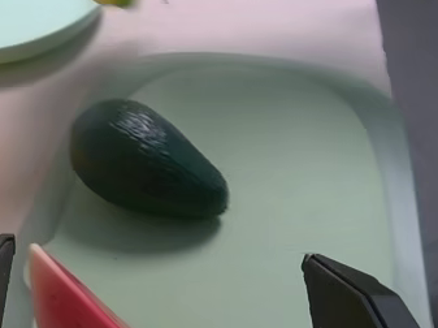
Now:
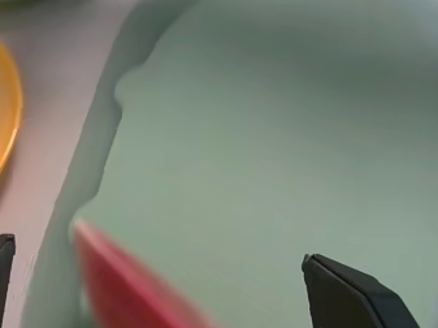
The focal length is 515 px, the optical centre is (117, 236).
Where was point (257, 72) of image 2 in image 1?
[212, 138]
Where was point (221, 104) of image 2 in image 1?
hidden
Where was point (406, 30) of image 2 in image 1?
[342, 112]
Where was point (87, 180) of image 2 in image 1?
[45, 225]
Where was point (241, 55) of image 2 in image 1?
[197, 123]
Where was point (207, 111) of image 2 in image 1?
hidden
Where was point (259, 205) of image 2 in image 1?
[212, 254]
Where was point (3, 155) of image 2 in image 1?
out of view
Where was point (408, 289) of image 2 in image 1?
out of view
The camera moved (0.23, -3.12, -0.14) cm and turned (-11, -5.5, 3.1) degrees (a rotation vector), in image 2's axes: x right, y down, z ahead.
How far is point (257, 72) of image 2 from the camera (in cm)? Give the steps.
Same point in image 1: (212, 138)
Lens distortion: small
Corrected for the turn = (212, 138) rotated by (11, 5.5, -3.1) degrees = (263, 20)
Disparity in y = 20 − 72 = -52 px
Pixels from centre = 20 − 236 = -216 px
Depth = (focal length × move down − pixels from centre × move ahead) / disparity = (515 × (-3.12) − (-216) × (-0.14)) / (-52) = (-1606.8 − 30.24) / (-52) = -1637.04 / (-52) = 31.5 cm
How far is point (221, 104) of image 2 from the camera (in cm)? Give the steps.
Same point in image 1: hidden, so can't triangulate
Estimated depth ≈ 31.6 cm
